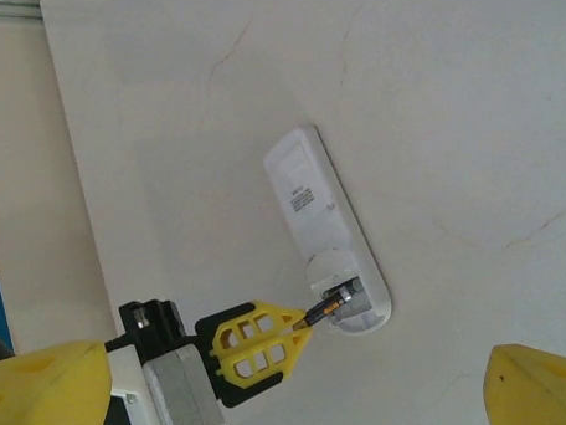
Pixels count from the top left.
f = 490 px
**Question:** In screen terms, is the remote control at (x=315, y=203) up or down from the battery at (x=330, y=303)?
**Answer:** up

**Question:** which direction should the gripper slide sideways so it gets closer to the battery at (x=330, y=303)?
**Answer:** right

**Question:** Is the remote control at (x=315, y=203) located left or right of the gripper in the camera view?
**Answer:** right

